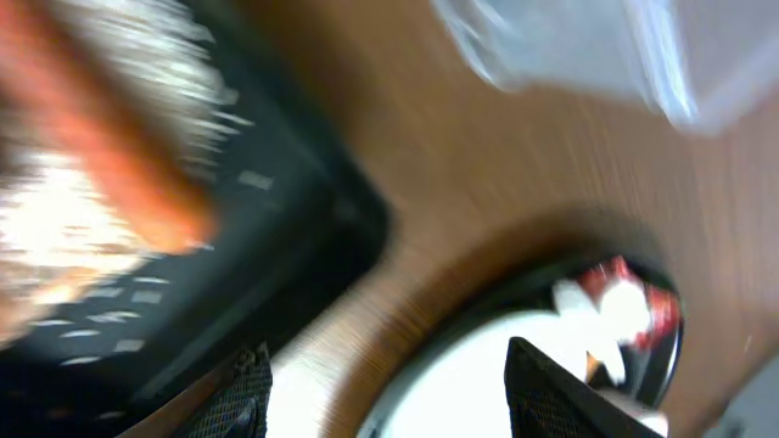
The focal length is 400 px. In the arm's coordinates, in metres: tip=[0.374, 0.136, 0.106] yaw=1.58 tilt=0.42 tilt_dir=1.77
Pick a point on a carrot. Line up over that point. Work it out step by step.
Carrot: at (66, 93)
Spot straight below the gripper: (293, 208)
Gap right in the picture ≈ -0.071 m
Gap up in the picture ≈ 0.058 m
Picture right, in the arm's axes = (cos(yaw), sin(yaw)) = (cos(1.58), sin(1.58)) = (-0.009, 1.000)
Picture up, in the arm's axes = (-sin(yaw), cos(yaw)) = (-1.000, -0.009)
Move = gap right × picture right + gap up × picture up = -0.071 × (-0.009, 1.000) + 0.058 × (-1.000, -0.009) = (-0.057, -0.072) m
Target = tip + move = (0.374, 0.136) + (-0.057, -0.072) = (0.317, 0.064) m
Distance to move = √((-0.057)² + (-0.072)²) = 0.092 m
Lined up before the move (within 0.02 m)? 0.092 ≥ 0.02, so no
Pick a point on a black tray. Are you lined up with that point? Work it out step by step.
Black tray: at (298, 243)
Spot straight below the gripper: (293, 208)
Gap right in the picture ≈ 0.001 m
Gap up in the picture ≈ -0.019 m
Picture right, in the arm's axes = (cos(yaw), sin(yaw)) = (cos(1.58), sin(1.58)) = (-0.009, 1.000)
Picture up, in the arm's axes = (-sin(yaw), cos(yaw)) = (-1.000, -0.009)
Move = gap right × picture right + gap up × picture up = 0.001 × (-0.009, 1.000) + (-0.019) × (-1.000, -0.009) = (0.019, 0.001) m
Target = tip + move = (0.374, 0.136) + (0.019, 0.001) = (0.393, 0.137) m
Distance to move = √(0.019² + 0.001²) = 0.019 m
Lined up (within 0.02 m)? 0.019 < 0.02, so yes
